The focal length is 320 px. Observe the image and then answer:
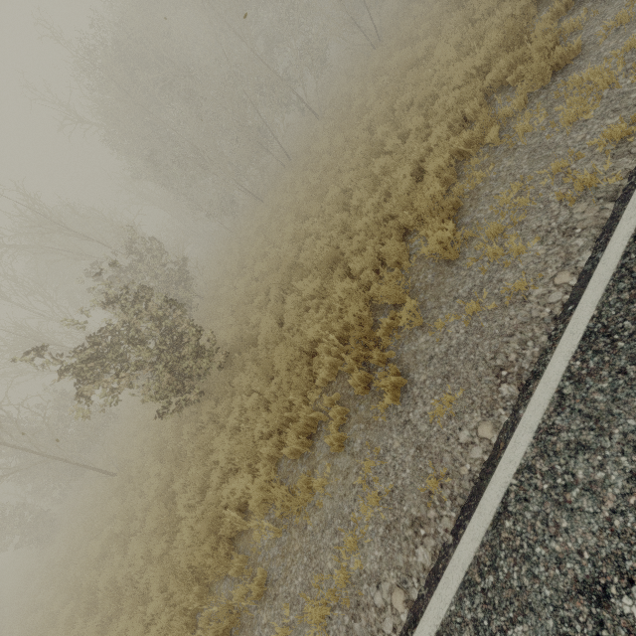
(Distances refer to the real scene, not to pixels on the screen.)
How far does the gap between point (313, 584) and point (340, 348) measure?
12.0 ft

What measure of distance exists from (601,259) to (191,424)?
34.6 feet

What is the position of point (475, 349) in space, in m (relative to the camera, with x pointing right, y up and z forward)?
(2.05, -0.41, 4.15)

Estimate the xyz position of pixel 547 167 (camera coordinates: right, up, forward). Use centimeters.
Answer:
(343, 225, 476)

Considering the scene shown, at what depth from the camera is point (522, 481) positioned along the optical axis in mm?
2918

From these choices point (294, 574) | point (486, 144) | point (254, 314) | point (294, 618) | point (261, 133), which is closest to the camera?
point (294, 618)

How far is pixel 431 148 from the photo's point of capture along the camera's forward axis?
7.83 metres

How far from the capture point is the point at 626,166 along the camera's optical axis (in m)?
3.81

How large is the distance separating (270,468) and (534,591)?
15.0ft

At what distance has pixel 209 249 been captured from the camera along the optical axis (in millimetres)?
30234

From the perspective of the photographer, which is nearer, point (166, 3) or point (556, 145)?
point (556, 145)

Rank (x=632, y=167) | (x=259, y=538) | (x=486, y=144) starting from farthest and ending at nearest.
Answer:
(x=486, y=144) → (x=259, y=538) → (x=632, y=167)

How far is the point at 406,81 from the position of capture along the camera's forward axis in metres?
11.1

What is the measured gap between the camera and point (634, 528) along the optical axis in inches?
88.5

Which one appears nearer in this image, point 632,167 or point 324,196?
point 632,167

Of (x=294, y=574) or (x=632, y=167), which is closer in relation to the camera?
(x=632, y=167)

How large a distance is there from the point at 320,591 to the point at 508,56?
388 inches

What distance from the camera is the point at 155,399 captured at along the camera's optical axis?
838 centimetres

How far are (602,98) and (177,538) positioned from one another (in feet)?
37.1

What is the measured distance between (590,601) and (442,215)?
5017 millimetres

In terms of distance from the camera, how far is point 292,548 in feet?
15.8

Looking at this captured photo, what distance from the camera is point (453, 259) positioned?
5.27m

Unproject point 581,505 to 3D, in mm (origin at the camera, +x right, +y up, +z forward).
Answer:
(2092, -1485, 2521)
